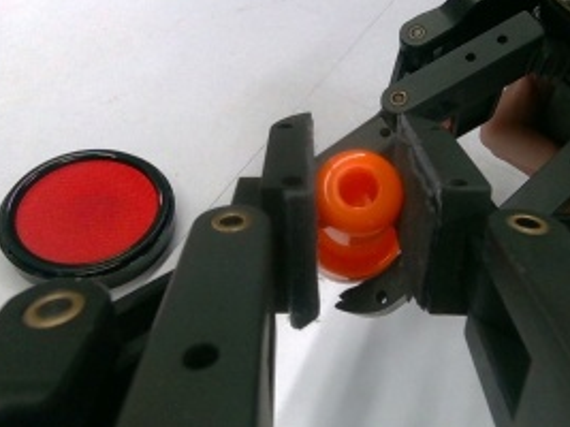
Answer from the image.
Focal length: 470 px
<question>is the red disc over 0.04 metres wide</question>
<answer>yep</answer>
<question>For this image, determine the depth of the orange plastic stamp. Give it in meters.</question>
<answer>about 0.102 metres</answer>
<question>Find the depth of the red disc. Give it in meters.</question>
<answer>about 0.195 metres</answer>
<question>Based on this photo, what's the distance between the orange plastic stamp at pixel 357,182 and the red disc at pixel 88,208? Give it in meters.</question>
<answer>about 0.141 metres</answer>
